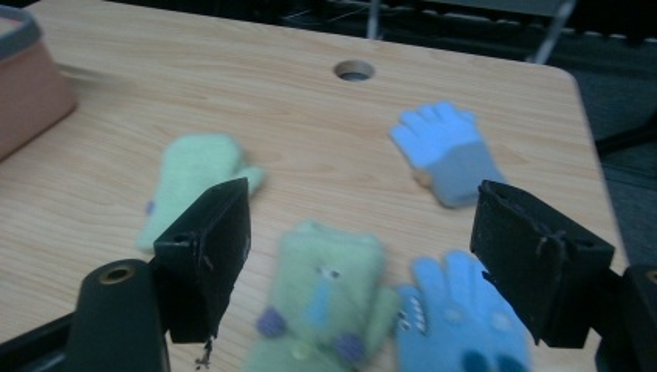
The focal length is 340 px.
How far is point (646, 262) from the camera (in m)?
0.91
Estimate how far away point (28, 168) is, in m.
0.30
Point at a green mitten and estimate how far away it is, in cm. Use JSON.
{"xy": [327, 318], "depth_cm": 19.0}
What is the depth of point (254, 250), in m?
0.24
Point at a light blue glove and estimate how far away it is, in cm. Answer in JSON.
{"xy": [436, 137], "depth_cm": 31.0}
